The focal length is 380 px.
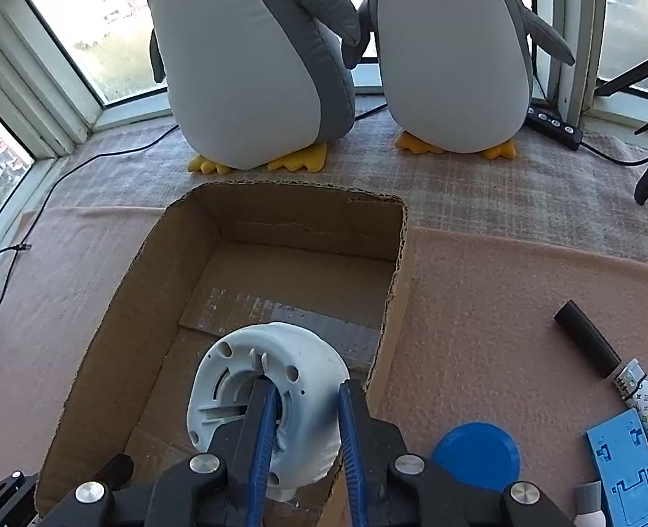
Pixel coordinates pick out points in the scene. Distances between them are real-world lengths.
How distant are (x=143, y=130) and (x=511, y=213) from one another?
482 mm

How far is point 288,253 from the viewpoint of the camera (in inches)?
11.05

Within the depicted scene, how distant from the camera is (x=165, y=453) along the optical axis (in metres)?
0.22

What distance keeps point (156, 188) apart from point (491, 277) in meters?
0.35

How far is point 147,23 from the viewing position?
1.291 ft

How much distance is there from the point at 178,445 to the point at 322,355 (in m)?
0.16

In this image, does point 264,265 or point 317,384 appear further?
point 264,265

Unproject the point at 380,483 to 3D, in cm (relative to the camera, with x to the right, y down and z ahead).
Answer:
(1.3, 4.6, 7.0)

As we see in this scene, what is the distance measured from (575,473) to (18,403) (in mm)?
473

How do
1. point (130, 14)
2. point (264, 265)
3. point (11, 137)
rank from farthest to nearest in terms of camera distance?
point (11, 137) > point (130, 14) > point (264, 265)

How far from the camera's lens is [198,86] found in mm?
289

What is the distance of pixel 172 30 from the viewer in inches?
10.02

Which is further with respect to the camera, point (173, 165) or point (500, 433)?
point (173, 165)

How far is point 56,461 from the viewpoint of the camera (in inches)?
6.76

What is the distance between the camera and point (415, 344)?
0.736ft

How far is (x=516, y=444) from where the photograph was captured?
175mm

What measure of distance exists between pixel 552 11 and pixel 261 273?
33.4 cm

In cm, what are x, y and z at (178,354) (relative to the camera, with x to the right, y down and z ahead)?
(-10.6, 6.5, 25.7)

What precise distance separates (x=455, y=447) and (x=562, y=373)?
8.2 cm

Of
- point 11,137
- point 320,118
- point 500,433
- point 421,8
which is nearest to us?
point 500,433

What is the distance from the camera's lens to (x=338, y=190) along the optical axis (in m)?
0.22

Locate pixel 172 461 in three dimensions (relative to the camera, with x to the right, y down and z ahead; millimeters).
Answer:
(-99, 129, 211)

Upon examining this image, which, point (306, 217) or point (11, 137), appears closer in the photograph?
point (306, 217)
